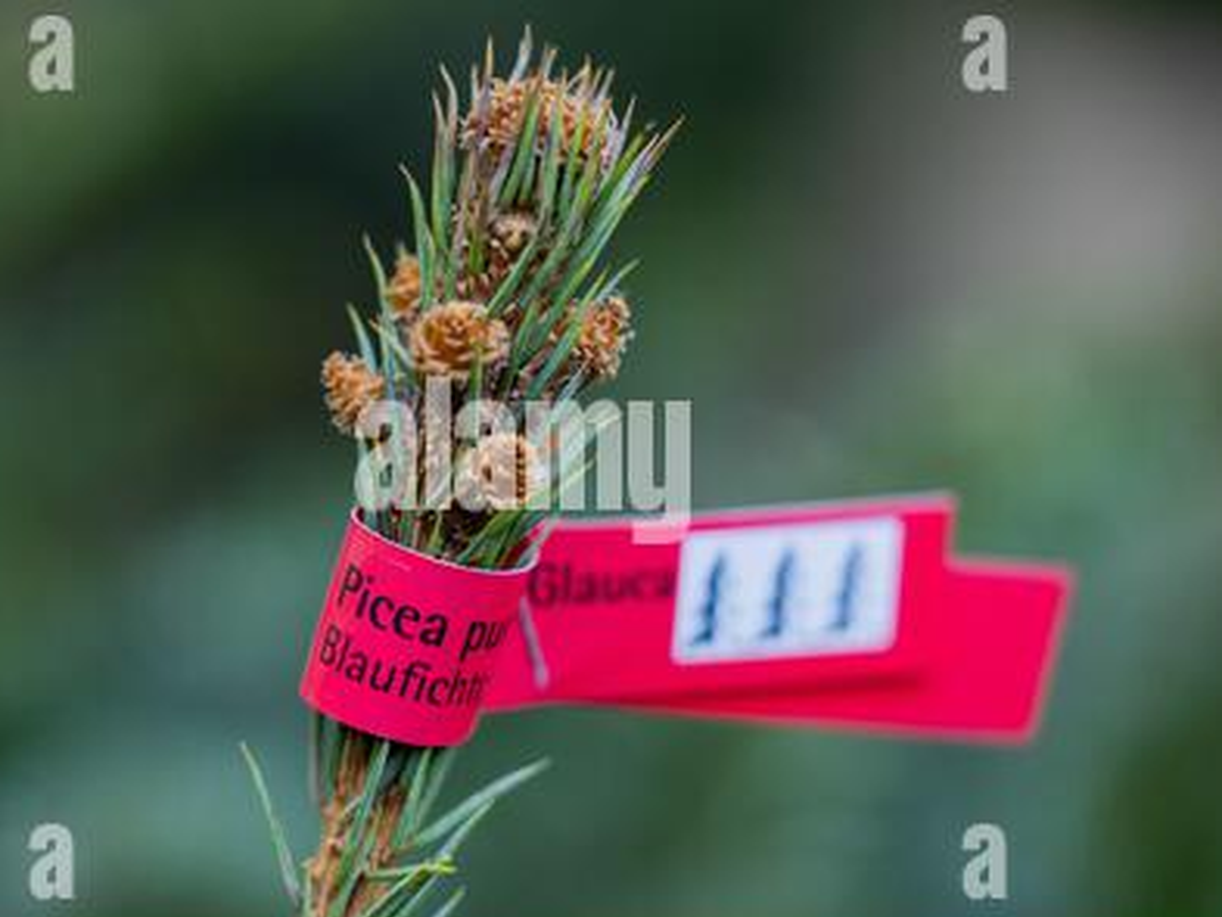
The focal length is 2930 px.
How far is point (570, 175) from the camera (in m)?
0.264
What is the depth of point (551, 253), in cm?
26.3
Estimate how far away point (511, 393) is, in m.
0.264
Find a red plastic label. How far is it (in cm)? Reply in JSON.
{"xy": [701, 626], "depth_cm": 29.0}
